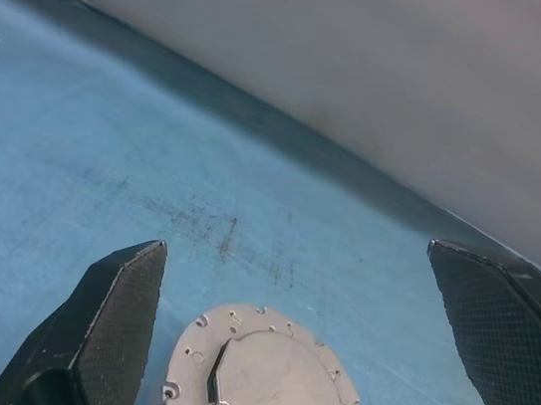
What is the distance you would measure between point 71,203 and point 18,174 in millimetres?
38

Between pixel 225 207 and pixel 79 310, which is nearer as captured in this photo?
pixel 79 310

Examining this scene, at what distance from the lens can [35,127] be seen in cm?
29.1

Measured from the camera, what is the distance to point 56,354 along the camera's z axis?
2.28 inches

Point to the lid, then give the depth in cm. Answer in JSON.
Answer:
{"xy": [268, 383], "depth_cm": 15.3}

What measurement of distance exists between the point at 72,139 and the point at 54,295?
0.515 feet

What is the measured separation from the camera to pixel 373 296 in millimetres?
358

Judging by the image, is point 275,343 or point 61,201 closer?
point 275,343

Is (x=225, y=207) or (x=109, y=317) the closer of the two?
(x=109, y=317)

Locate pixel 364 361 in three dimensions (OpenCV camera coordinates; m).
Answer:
(0.067, 0.114, 0.275)

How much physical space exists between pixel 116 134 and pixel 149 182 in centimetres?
6.8

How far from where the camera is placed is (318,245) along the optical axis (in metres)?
0.380

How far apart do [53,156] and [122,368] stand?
0.814ft

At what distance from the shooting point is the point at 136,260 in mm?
83

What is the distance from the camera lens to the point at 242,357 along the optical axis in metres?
0.156

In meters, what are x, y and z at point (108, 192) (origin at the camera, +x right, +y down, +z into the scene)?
(-0.116, -0.007, 0.276)

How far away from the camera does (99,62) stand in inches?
17.87

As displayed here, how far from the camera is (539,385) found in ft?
0.217
